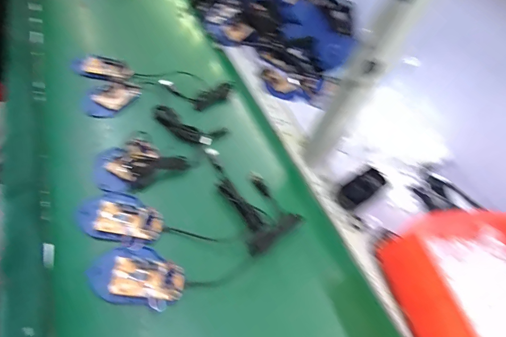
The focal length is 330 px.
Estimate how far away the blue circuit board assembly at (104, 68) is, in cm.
63.2
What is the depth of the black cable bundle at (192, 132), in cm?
56.7
